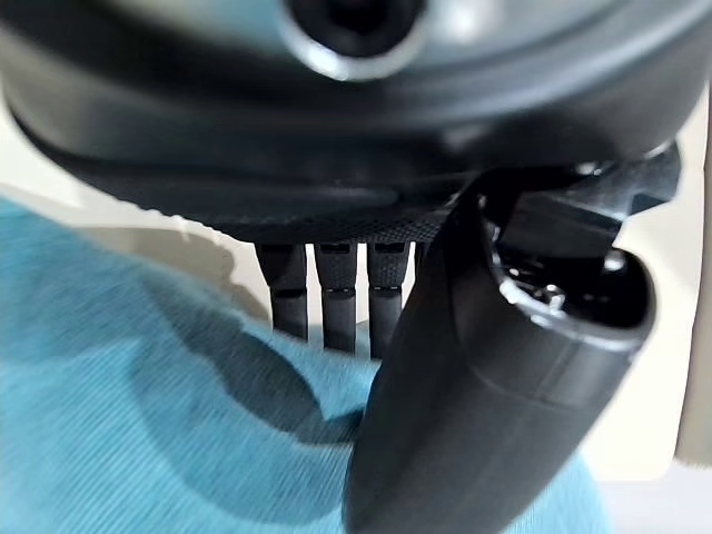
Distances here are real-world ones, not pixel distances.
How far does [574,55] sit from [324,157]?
43 mm

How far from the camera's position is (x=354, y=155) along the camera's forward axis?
62 mm

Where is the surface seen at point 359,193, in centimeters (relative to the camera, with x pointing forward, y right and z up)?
(7.1, -0.3, 1.8)

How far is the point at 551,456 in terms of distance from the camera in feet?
0.249

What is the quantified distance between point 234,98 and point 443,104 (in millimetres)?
33

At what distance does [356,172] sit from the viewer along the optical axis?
0.066 m

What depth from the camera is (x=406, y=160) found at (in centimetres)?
6.2

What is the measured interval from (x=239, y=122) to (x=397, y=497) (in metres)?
0.094

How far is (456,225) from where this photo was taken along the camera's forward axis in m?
0.066

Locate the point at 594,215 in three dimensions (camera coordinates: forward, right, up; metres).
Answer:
(0.062, 0.041, 0.012)

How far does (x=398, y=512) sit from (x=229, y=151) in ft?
0.313

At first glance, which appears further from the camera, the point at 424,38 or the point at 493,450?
the point at 493,450

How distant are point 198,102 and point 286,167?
1.8 centimetres

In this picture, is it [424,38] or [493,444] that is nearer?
[424,38]

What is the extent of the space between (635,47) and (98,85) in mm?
80

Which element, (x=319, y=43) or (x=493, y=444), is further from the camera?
(x=493, y=444)

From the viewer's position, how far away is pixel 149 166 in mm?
64

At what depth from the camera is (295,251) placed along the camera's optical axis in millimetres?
117

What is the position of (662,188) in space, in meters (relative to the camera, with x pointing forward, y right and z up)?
(0.067, 0.058, 0.018)

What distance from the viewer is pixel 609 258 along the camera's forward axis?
67 mm

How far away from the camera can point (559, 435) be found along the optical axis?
71mm
